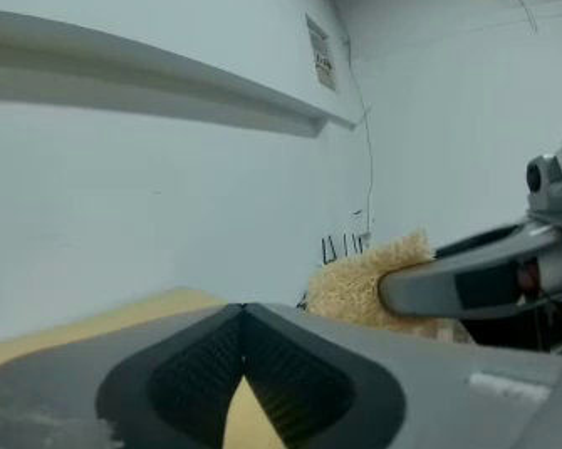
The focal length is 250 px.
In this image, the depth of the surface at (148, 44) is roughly 513 mm.
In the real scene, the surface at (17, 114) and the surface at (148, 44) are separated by 398 mm, point to point.
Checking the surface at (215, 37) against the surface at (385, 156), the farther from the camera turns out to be the surface at (385, 156).
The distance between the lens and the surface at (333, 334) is 87 mm.
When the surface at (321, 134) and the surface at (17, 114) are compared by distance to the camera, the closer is the surface at (17, 114).
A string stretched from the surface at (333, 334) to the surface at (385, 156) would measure 2255 mm.
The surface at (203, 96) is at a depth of 891 mm.
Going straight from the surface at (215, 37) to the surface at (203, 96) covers 241 mm.
